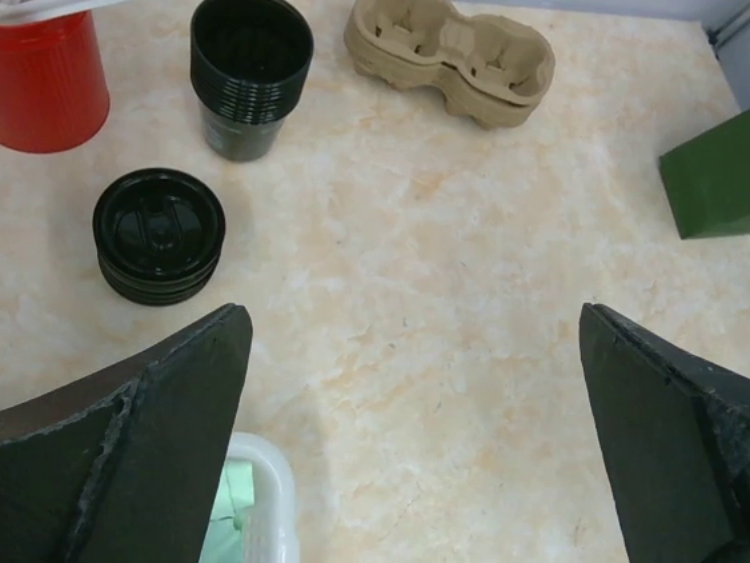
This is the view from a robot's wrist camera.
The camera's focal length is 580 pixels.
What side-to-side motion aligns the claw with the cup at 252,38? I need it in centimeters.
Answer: Left by 13.2 cm
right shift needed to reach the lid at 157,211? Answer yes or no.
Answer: No
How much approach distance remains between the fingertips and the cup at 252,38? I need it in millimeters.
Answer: 349 mm
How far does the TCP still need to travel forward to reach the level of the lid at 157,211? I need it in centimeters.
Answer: 22.6 cm
